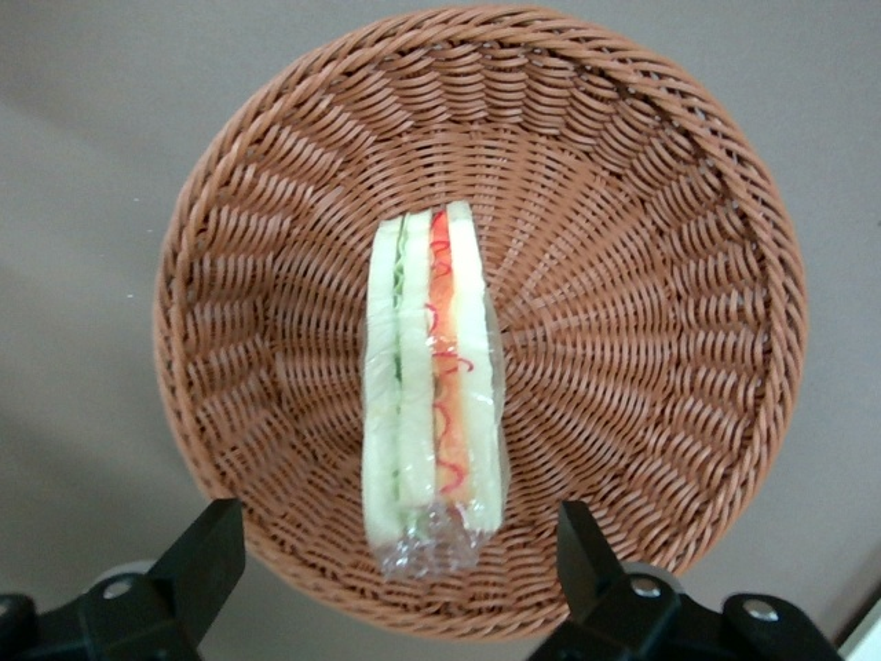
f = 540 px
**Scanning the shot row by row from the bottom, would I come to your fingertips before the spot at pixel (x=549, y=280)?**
Yes.

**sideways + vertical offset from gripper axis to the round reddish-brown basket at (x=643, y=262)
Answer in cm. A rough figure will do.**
Shift 11 cm to the right and 7 cm up.

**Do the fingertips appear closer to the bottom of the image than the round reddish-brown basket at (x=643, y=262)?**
Yes.

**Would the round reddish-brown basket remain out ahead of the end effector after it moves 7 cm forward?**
Yes.

